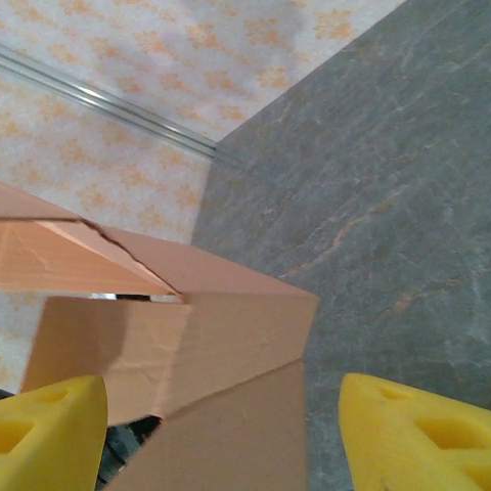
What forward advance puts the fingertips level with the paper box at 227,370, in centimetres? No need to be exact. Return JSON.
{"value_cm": 6}

